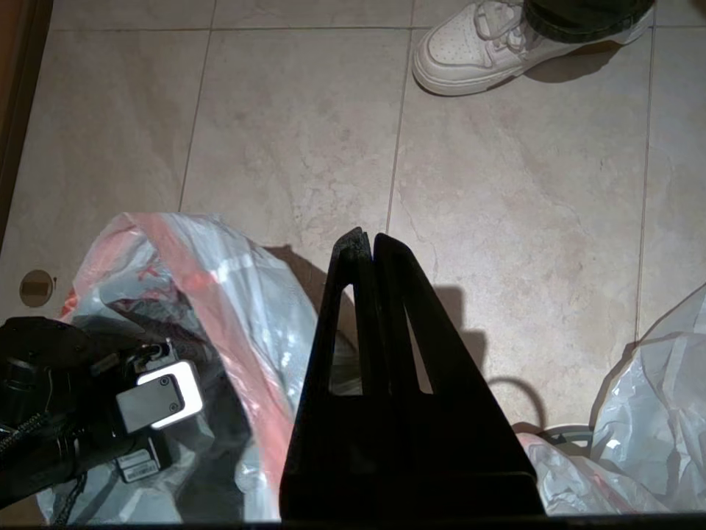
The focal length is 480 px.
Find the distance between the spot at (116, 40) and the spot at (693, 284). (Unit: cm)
The real-world distance between the spot at (116, 40) and the spot at (693, 284) is approximately 87cm.

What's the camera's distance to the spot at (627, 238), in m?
Measured from the camera, the spot at (627, 238) is 0.57m away.

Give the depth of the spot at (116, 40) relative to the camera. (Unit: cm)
The distance between the lens and the spot at (116, 40) is 73cm.

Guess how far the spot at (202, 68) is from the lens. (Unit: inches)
The z-distance from the camera to the spot at (202, 68) is 27in.

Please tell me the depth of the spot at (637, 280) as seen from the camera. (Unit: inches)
Relative to the camera, the spot at (637, 280) sits at a depth of 22in.

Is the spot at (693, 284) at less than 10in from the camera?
no

